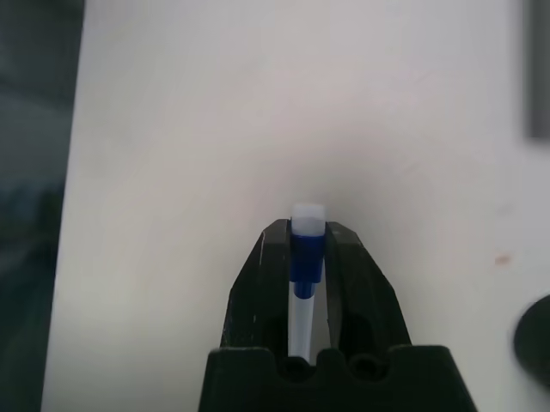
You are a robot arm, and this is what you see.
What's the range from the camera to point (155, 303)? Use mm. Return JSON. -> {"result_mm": 185}
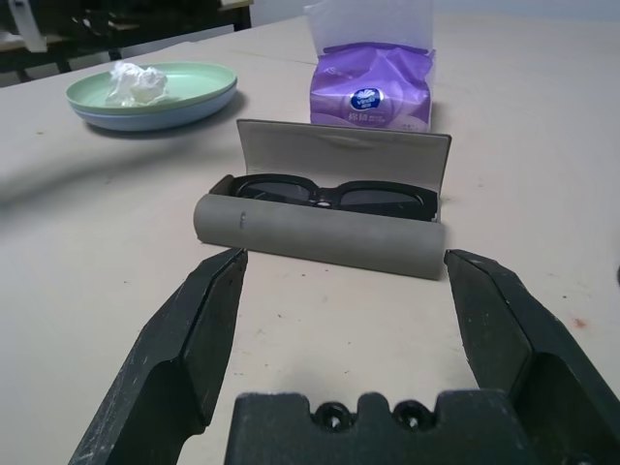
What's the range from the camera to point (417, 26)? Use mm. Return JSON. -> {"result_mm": 334}
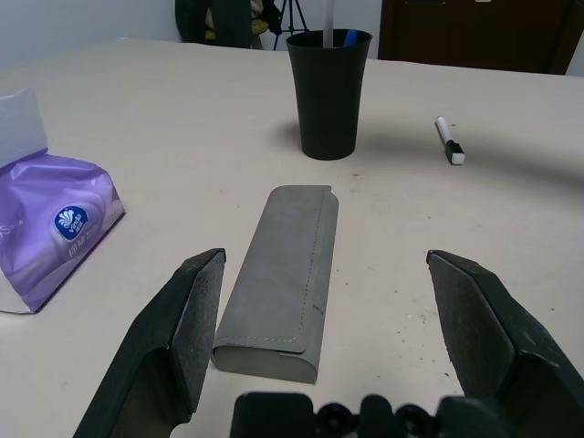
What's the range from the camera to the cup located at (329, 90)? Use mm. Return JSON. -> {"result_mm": 331}
